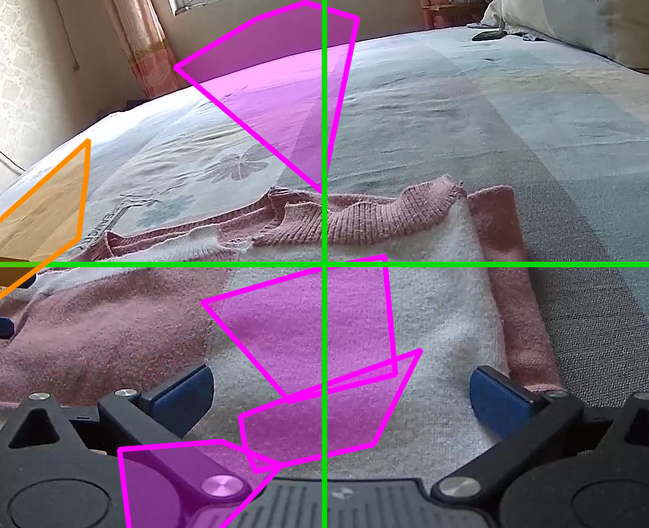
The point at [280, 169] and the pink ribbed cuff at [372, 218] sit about 0.192 metres from each other.
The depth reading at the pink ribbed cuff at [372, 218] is 0.238 metres.
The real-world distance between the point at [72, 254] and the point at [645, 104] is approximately 0.708 metres.
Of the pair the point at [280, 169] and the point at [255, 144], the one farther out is the point at [255, 144].
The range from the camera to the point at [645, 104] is 0.355 metres.
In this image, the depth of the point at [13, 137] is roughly 1.635 metres.
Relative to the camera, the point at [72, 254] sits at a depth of 0.384 metres.
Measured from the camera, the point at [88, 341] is 0.209 metres away.
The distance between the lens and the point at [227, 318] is 0.195 metres.
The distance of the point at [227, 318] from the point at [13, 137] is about 2.321 metres.
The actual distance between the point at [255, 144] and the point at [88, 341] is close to 0.346 metres.
